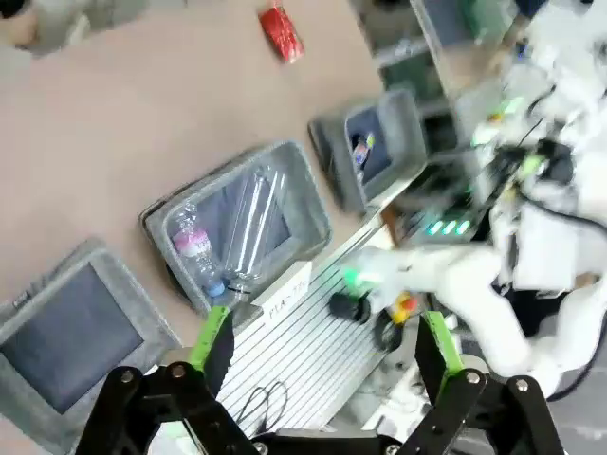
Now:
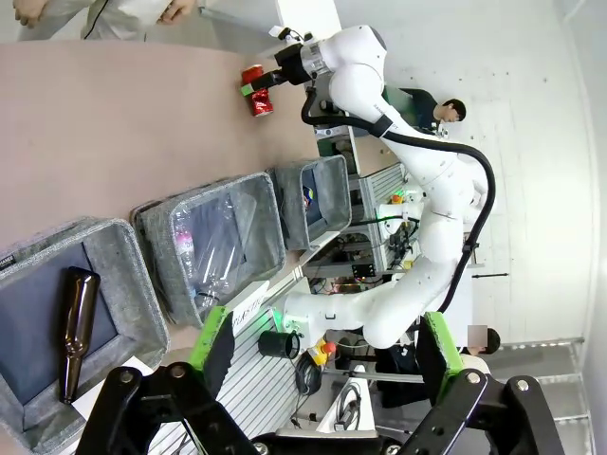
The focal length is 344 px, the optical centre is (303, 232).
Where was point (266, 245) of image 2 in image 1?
[310, 217]
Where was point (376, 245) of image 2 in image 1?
[472, 175]
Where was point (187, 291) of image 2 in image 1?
[198, 295]
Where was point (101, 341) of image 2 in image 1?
[130, 348]
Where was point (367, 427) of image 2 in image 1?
hidden
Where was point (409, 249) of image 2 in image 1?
[511, 173]
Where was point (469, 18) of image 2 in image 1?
out of view
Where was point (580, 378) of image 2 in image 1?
out of view
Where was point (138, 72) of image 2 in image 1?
[120, 61]
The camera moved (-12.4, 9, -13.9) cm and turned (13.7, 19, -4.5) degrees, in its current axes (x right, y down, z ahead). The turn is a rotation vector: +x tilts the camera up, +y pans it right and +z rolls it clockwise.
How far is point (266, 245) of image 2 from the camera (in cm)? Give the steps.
Same point in image 1: (310, 217)
Lens distortion: small
Without the rotation = (310, 217) rotated by (-13.7, -19, 4.5) degrees = (189, 298)
Parallax in x = 189 - 266 = -77 px
Pixels from centre = 189 - 303 = -114 px
Depth = (focal length * move right - pixels from centre * move ahead) / parallax = (344 * (-12.4) - (-114) * (-13.9)) / (-77) = (-4265.6 - 1584.6) / (-77) = -5850.2 / (-77) = 76.0 cm
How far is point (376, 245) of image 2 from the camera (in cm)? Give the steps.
Same point in image 1: (472, 175)
Lens distortion: too large to triangulate
Estimated depth ≈ 210.2 cm
